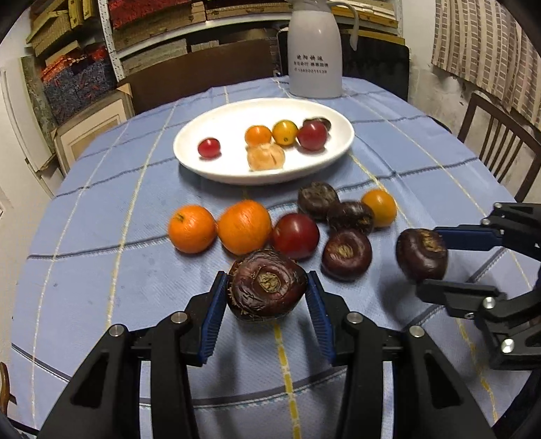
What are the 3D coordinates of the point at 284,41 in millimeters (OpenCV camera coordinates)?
(85, -1003, 907)

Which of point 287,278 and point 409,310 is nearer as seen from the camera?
point 287,278

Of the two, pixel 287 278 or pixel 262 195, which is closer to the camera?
pixel 287 278

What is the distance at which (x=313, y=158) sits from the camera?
0.264 meters

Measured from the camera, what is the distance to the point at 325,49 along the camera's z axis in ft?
1.191

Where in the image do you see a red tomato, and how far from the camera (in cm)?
[296,236], 16.2 cm

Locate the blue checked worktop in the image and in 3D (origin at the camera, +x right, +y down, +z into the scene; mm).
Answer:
(94, 291), at (-189, 77, 164)

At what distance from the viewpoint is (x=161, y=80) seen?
891mm

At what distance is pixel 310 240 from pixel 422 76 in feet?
5.690

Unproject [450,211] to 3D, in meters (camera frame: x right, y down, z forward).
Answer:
(0.220, -0.011, 0.196)

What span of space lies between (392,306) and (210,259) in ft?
0.523

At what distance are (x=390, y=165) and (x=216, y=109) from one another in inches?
11.99

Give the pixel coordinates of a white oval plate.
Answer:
(206,134)

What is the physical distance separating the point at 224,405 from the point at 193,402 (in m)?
0.023

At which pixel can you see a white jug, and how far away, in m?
(315, 50), 0.366 m

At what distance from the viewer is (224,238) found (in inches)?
6.62

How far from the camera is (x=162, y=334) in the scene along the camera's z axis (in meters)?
0.062

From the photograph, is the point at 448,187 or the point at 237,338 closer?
the point at 237,338

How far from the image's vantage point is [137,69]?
2.695 ft

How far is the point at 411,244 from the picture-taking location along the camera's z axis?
112 millimetres

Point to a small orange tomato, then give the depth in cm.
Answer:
[380,207], 17.5 cm

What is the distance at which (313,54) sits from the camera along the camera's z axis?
373 mm
